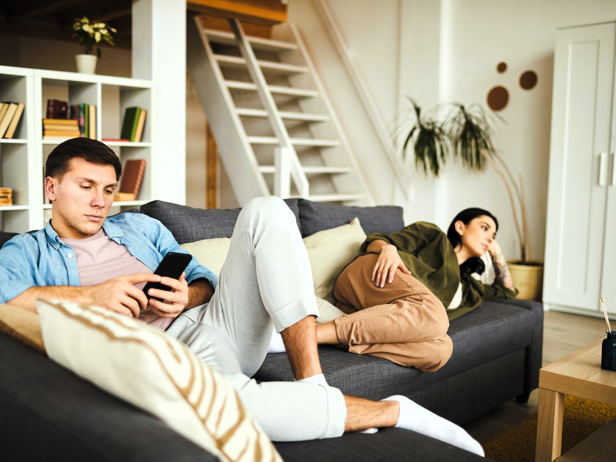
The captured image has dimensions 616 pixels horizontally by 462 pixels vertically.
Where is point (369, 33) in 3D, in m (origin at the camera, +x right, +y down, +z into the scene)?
(0.57, -1.83, 5.27)

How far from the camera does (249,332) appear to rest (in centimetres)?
142

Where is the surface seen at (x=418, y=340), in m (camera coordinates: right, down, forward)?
(0.34, 0.34, 1.78)

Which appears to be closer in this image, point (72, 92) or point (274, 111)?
point (72, 92)

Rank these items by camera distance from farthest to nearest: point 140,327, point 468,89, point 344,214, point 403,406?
point 468,89
point 344,214
point 403,406
point 140,327

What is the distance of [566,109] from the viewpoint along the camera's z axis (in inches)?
153

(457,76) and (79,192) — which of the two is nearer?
(79,192)

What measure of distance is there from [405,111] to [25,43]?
13.1ft

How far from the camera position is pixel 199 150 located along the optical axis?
23.1 feet

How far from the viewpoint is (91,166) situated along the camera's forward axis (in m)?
1.55

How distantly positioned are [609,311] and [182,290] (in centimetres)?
334

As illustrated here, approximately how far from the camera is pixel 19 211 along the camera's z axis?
3.31 meters

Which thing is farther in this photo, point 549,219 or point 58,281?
point 549,219

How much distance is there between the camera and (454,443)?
126 cm

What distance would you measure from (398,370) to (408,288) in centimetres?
29

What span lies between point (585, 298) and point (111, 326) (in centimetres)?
377

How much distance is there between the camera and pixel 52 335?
88 centimetres

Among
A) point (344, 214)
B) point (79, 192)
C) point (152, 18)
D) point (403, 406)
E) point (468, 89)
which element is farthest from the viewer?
point (468, 89)

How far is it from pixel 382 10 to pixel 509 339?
379cm

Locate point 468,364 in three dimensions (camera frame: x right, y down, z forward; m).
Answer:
(0.57, 0.48, 2.03)

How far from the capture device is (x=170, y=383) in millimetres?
732

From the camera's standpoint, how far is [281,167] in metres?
4.21

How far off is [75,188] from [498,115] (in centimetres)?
374
